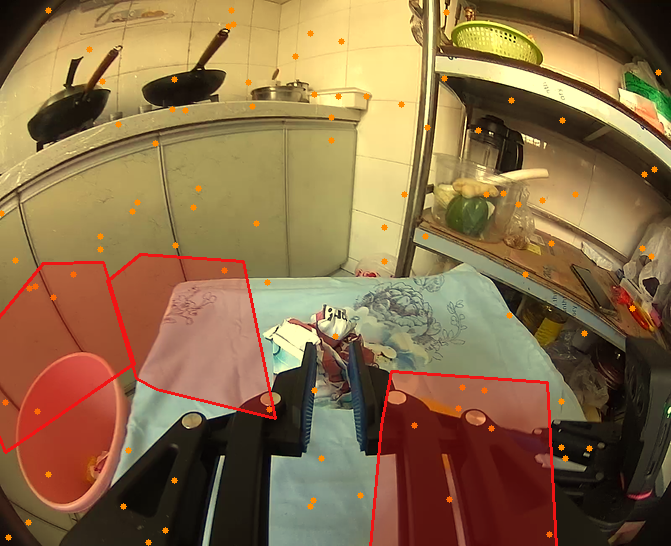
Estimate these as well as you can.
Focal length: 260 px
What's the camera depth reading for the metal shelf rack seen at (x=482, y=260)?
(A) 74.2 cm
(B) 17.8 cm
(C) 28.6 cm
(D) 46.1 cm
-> (D)
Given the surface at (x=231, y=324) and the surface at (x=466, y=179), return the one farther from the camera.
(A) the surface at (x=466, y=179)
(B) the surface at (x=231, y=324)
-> (A)
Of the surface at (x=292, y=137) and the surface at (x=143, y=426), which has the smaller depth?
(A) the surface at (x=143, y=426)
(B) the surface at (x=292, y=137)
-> (A)
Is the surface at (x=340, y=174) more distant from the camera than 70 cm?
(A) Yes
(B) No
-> (A)
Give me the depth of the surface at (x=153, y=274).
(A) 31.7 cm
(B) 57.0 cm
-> (B)
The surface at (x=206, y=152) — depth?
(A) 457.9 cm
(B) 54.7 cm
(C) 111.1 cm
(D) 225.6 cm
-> (B)
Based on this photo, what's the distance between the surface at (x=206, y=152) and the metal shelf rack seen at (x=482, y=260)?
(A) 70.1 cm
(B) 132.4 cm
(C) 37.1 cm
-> (A)
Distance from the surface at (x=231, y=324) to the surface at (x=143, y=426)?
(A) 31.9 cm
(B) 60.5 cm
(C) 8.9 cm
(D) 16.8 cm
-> (D)
